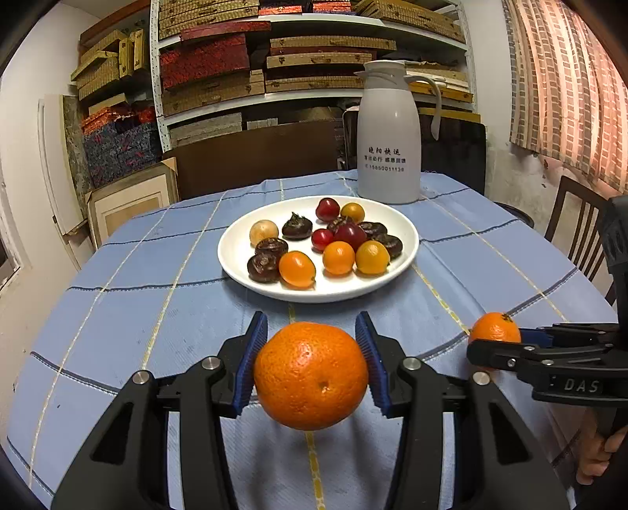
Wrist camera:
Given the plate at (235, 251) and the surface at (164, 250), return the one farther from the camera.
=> The surface at (164, 250)
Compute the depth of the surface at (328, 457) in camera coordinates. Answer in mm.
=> 119mm
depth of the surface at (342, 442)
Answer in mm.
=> 128mm
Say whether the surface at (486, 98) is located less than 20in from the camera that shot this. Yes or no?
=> No
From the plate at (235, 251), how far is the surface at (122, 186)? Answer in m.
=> 1.203m
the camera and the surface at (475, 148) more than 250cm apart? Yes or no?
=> No
